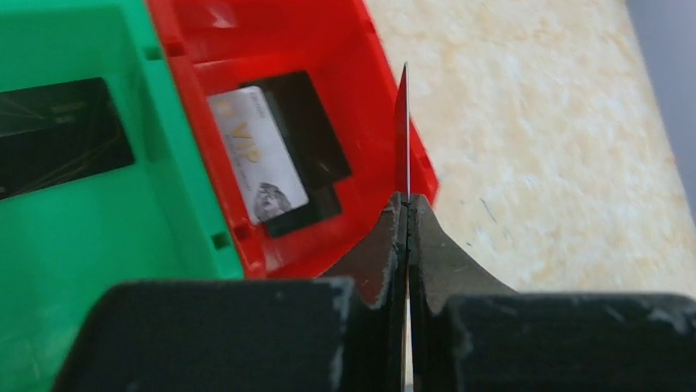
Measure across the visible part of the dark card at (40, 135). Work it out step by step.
Real size ≈ 5.4 cm
Opposite edges: (29, 88), (53, 184)
Size in the image = √((53 - 29)² + (184 - 88)²) = 99 px
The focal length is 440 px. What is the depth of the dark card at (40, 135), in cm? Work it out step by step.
Distance = focal length × real size / size in the image = 440 × 5.4 / 99 = 24.0 cm
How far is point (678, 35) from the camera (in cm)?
66.0
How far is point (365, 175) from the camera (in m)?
0.310
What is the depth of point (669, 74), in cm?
66.5
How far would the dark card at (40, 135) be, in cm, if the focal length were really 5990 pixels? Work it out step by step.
Distance = focal length × real size / size in the image = 5990 × 5.4 / 99 = 326.7 cm
